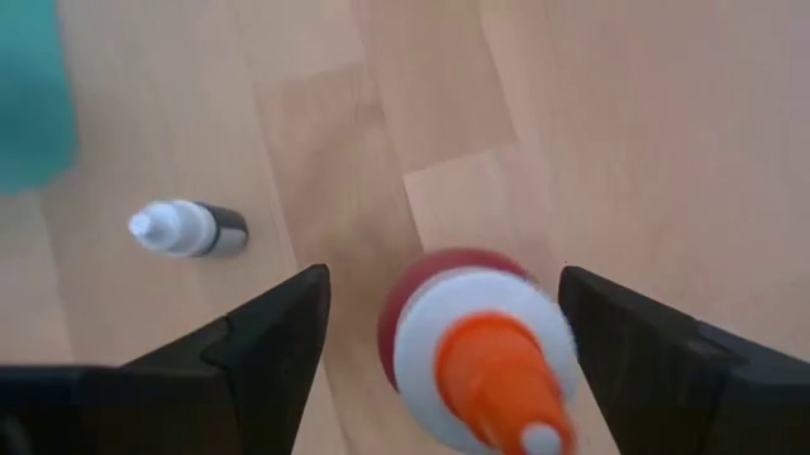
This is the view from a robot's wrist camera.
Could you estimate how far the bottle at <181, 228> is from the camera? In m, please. 0.120 metres
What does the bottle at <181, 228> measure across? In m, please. 0.017 metres
